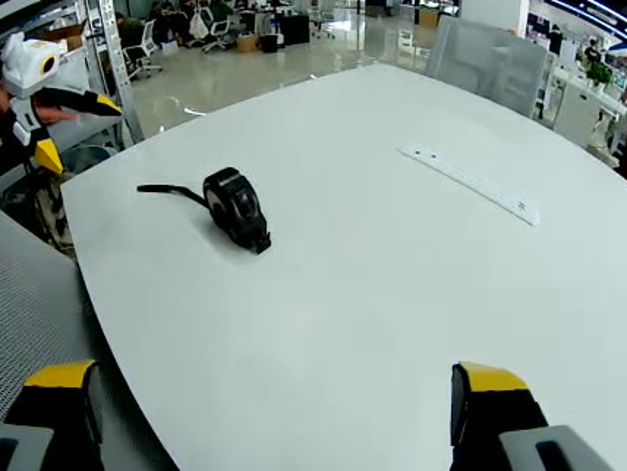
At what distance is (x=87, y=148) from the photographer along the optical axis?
3.870ft

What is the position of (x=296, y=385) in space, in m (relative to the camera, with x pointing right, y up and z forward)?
(-0.012, -0.142, 0.271)

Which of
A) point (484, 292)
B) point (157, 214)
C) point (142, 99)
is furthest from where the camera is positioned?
point (142, 99)

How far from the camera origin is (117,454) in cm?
19.4

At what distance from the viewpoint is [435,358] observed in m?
0.29

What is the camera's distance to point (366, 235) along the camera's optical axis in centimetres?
41.4

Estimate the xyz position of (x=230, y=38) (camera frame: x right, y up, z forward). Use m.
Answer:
(-1.312, 3.360, 4.413)

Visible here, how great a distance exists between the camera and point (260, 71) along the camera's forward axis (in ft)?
11.32

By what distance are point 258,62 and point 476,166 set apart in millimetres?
4018

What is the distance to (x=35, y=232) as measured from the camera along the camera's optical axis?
33.99 inches

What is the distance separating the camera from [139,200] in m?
0.46

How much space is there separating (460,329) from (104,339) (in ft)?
1.37

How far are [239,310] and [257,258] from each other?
0.250 ft

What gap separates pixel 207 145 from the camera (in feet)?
1.91

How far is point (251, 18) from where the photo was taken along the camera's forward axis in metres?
4.13

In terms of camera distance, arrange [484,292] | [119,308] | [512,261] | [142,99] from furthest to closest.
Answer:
[142,99] > [512,261] > [484,292] > [119,308]

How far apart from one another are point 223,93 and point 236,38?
230.8 cm

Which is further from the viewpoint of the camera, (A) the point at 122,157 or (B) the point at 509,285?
(A) the point at 122,157

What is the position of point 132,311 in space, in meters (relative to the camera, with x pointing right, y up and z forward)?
(-0.209, -0.093, 0.313)

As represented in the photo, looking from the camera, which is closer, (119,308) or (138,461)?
(138,461)

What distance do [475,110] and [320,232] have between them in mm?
700

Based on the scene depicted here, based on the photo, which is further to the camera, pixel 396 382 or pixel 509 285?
pixel 509 285

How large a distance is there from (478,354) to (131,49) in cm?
487.6
